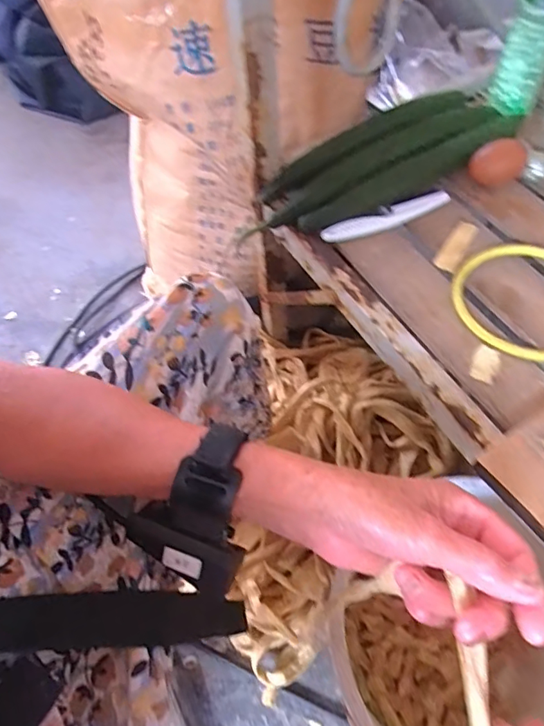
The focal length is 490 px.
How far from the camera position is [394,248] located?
484 millimetres

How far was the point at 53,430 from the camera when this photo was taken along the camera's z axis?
0.28 metres

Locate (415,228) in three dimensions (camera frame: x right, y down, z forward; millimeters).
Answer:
(144, -134, 489)

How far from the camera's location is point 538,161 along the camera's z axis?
1.809 feet

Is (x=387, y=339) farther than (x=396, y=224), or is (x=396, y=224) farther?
(x=396, y=224)

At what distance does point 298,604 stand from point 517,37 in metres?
0.67

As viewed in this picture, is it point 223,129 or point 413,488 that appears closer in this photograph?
point 413,488

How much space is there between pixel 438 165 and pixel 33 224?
0.81 m

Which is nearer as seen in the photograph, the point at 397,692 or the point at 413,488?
the point at 413,488

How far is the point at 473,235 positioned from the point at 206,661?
59.3cm

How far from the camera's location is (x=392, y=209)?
49.0 centimetres

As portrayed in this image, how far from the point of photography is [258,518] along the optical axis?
0.908 ft

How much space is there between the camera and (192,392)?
33.6 centimetres

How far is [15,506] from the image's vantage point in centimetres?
31.1

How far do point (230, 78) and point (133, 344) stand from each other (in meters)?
0.36

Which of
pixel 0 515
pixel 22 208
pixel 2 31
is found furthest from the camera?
pixel 2 31

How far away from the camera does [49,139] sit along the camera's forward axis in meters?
1.09

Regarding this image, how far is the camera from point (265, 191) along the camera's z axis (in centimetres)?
51.5

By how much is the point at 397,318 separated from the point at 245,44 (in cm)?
26.5

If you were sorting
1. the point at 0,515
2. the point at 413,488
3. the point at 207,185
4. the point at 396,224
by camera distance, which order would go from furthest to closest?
the point at 207,185 → the point at 396,224 → the point at 0,515 → the point at 413,488

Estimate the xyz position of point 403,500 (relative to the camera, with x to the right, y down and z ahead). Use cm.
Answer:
(6.8, 7.1, 25.3)

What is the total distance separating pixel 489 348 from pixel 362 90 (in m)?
0.35

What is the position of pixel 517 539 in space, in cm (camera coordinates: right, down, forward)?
(12.9, 9.2, 25.6)
